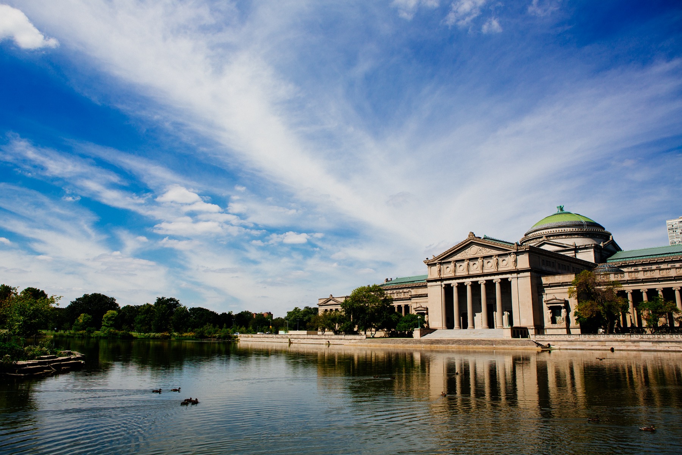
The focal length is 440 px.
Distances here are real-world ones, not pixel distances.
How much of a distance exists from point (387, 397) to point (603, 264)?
74.3m

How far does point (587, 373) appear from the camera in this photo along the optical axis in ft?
92.4

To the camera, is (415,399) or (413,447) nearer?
(413,447)

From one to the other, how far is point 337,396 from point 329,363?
19877mm

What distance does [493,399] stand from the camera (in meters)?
19.6

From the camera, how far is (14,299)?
4962 cm

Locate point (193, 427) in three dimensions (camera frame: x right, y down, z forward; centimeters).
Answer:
(-505, 686, 1520)

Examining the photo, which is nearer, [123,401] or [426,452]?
[426,452]

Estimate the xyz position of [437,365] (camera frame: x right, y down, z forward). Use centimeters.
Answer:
(785, 1126, 3622)

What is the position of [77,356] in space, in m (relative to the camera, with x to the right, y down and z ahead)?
(-23.42, 11.48, 39.44)

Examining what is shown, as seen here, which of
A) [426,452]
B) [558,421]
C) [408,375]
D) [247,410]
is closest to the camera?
[426,452]

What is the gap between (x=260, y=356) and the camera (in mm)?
51969

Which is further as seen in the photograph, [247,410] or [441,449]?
[247,410]

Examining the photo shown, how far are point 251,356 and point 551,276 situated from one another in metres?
52.7

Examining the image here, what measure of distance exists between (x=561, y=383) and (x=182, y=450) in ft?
66.1

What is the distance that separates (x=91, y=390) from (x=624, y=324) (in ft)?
245

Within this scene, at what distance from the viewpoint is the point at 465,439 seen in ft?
43.3

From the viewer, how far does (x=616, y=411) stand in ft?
54.0

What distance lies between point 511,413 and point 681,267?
68.7m

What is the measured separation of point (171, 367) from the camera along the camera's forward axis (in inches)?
1455

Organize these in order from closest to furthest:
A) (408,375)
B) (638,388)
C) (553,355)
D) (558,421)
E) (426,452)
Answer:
(426,452) < (558,421) < (638,388) < (408,375) < (553,355)

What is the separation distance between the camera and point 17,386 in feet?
80.5

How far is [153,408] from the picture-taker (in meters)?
18.5
